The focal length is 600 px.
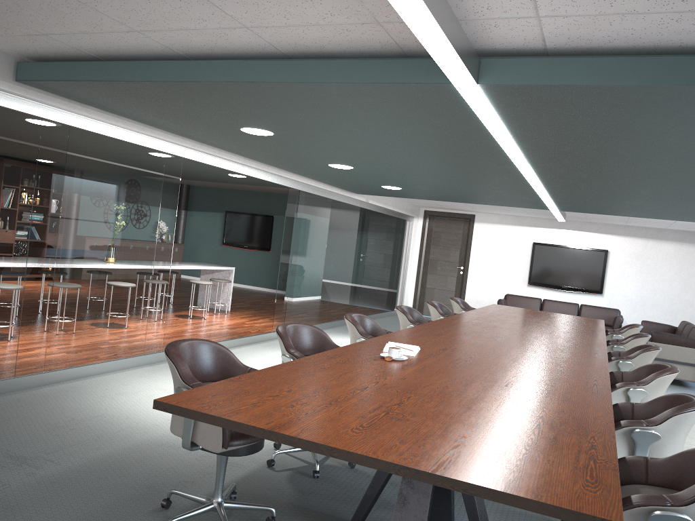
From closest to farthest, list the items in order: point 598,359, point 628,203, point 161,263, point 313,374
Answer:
point 313,374, point 598,359, point 161,263, point 628,203

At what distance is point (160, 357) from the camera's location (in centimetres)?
548

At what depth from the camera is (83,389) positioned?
4.36 metres

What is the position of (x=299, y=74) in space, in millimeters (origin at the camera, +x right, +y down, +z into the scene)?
(-236, -915, 2966)

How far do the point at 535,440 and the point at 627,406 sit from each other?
1321 mm

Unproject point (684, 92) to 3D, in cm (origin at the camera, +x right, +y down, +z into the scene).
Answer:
(135, -67, 240)

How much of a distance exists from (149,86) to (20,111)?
3.64ft

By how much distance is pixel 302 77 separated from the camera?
9.71ft

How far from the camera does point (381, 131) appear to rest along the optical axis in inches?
156

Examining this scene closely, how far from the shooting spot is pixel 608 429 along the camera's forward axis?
7.27ft

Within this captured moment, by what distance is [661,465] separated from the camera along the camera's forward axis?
2079 mm

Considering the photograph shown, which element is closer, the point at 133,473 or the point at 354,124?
the point at 133,473

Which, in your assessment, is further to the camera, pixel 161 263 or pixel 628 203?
pixel 628 203

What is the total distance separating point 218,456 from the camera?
2574 millimetres

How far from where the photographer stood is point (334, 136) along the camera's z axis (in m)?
4.35

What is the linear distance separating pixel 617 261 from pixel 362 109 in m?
8.87

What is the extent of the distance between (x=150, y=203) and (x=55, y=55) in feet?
5.54

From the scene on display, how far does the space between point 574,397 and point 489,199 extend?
4.98m

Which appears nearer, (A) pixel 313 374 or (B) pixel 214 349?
(A) pixel 313 374

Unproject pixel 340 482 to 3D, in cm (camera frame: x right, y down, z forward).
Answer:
(-4, 119, 322)

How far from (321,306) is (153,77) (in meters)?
5.59

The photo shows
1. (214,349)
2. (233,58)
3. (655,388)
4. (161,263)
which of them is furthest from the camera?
(161,263)

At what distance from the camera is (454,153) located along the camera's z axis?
4463 millimetres
